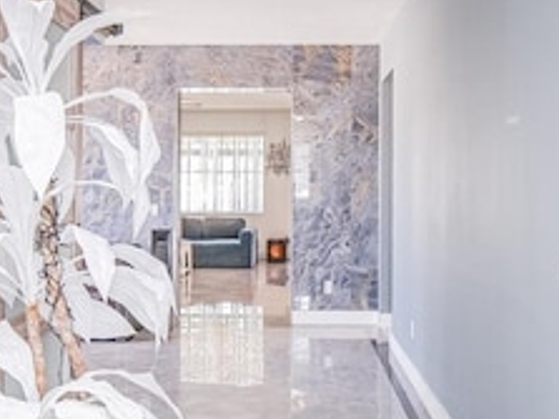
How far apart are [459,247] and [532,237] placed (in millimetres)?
1233

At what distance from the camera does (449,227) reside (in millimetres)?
4233

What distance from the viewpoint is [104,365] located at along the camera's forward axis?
5.78m

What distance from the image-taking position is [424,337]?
5024 millimetres

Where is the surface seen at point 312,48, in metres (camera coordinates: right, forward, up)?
(0.32, 7.70, 1.61)

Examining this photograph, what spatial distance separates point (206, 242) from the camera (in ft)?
42.5

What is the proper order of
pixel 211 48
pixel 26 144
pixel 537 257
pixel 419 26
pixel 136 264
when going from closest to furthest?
pixel 26 144
pixel 136 264
pixel 537 257
pixel 419 26
pixel 211 48

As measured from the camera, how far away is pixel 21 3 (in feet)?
5.28

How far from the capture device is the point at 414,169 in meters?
5.52

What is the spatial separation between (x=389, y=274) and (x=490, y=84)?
4.12 meters

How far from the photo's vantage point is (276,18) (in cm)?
643

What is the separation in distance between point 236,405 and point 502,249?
2.21m

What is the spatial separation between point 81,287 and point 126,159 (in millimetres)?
468

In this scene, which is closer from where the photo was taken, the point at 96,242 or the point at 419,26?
the point at 96,242

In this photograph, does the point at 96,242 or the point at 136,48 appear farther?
the point at 136,48

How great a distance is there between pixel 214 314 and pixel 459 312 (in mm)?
4562

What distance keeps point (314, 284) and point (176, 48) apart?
274cm

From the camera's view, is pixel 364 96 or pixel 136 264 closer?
pixel 136 264

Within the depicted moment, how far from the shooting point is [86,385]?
1.57 meters

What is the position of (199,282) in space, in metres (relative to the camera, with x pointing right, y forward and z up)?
(-1.19, 11.30, -1.06)

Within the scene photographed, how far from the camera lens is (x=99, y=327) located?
184cm

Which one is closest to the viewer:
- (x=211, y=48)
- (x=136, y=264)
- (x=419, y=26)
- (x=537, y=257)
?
(x=136, y=264)

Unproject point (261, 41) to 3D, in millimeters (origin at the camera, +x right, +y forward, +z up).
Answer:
(-180, 7505, 1646)
